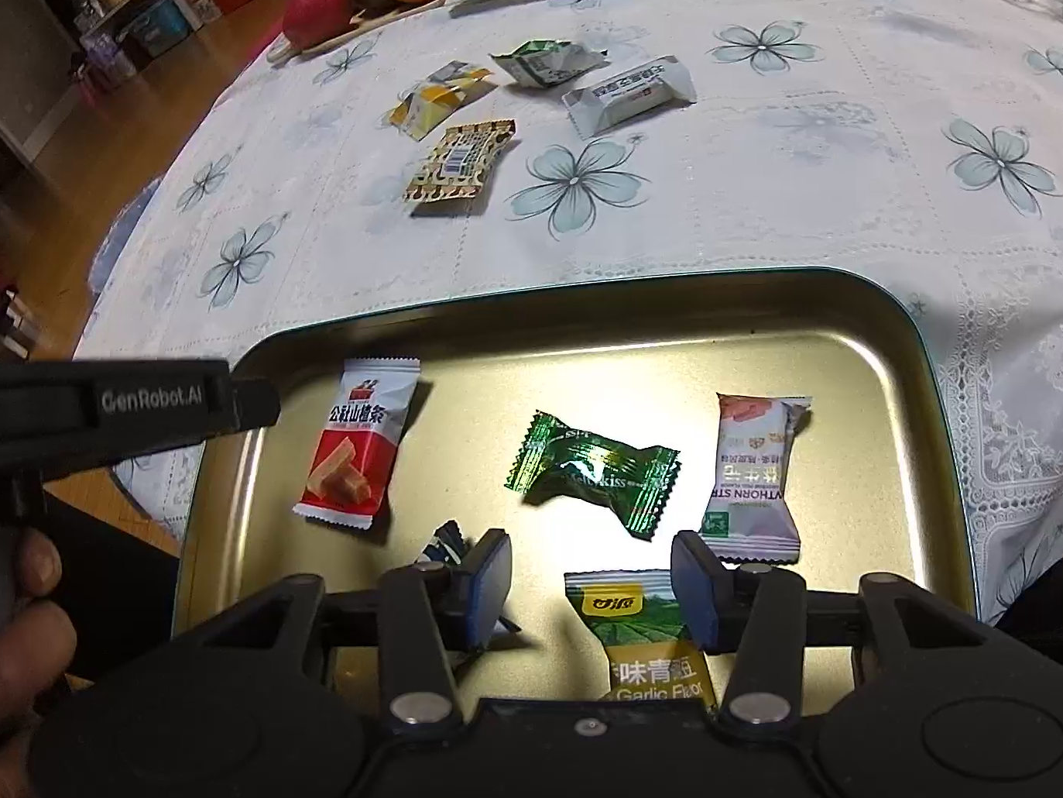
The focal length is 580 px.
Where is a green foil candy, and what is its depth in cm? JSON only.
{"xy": [560, 460], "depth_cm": 21.2}
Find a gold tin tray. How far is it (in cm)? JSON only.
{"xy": [632, 362], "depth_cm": 23.8}
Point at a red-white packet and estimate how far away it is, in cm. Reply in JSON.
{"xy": [348, 478], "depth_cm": 22.7}
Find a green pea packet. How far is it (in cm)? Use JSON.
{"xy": [632, 614], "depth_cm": 17.3}
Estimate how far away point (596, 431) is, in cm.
22.9
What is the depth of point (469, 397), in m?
0.25
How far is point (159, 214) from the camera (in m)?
0.44
